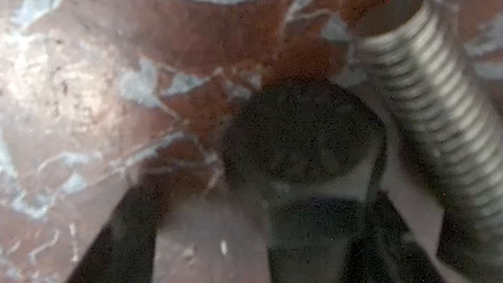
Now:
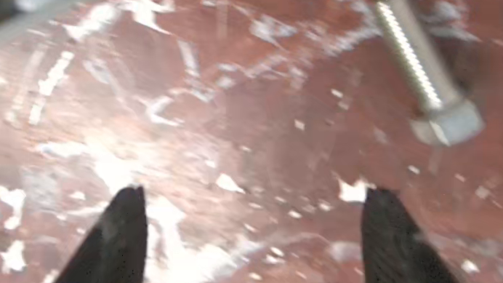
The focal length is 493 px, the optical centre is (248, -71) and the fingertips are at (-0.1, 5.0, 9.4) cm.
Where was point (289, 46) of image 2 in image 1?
[194, 113]
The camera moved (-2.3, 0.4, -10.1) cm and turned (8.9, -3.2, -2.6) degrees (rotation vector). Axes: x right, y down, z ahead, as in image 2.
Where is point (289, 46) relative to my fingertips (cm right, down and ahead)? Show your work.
Match in image 1: (194, 113)
Lens distortion: small
Corrected for the turn = (194, 113) rotated by (-8.9, 3.2, 2.6) degrees = (208, 203)
Disparity in y = 203 - 46 = 157 px
Pixels from centre = 203 - (-71) = 274 px
Depth = (focal length * move down - pixels from centre * move ahead) / disparity = (493 * 0.4 - 274 * (-10.1)) / 157 = (197.2 - (-2767.4)) / 157 = 2964.6 / 157 = 18.9 cm
Right of the camera: about 1.6 cm
Down from the camera: about 4.2 cm
From the fingertips = (right, down, depth) - fingertips = (1.6, 4.2, 18.9) - (-0.1, 5.0, 9.4) = (1.7, -0.8, 9.5) cm
Is that point where the fingertips would close? no
